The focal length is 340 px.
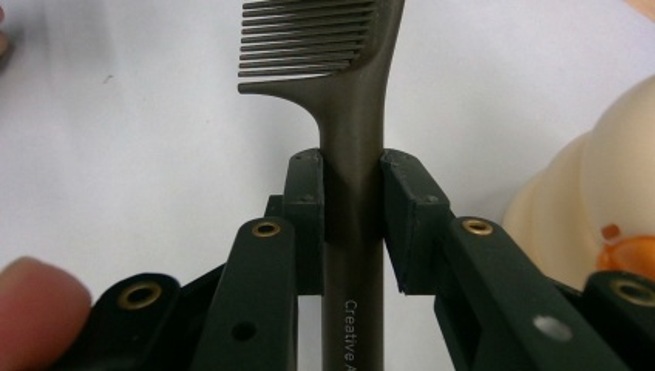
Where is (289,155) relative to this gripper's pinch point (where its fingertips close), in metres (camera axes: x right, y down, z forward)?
(-0.032, -0.025, 0.096)

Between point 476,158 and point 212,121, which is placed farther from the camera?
point 212,121

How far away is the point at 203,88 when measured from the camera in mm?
234

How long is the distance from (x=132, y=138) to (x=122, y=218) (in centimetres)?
5.6

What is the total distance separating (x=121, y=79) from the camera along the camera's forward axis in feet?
0.79

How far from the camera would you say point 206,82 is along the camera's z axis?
236 millimetres

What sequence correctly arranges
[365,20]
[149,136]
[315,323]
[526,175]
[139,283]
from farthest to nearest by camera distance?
[149,136], [526,175], [315,323], [365,20], [139,283]

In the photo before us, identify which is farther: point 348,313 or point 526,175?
point 526,175

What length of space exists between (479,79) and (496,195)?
3.37 inches

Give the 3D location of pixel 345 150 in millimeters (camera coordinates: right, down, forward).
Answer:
(5, -9, 91)

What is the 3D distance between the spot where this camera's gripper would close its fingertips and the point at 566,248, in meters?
0.08

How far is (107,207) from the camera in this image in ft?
0.65

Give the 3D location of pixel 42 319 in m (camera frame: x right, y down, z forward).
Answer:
(-0.040, 0.019, 0.047)

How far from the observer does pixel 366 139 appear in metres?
0.09

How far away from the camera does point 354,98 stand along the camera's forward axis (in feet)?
0.29

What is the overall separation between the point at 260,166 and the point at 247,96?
5.6cm

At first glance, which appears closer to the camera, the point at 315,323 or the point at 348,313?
the point at 348,313

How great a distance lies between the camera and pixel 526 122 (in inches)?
8.23

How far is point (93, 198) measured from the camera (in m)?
0.20

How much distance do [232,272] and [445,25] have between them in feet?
0.84

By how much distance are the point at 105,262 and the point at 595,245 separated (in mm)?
222

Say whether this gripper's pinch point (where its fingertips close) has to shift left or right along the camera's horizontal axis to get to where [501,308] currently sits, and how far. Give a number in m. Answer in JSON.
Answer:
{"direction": "right", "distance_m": 0.018}

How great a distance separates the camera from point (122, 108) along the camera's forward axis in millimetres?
230

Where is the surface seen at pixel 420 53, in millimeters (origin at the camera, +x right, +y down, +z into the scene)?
(67, -94, 238)

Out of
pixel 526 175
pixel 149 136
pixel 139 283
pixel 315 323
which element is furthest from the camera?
pixel 149 136

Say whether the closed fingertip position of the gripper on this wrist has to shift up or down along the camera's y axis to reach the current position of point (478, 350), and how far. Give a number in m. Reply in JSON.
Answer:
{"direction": "down", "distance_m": 0.022}

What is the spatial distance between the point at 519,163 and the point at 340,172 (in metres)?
0.15
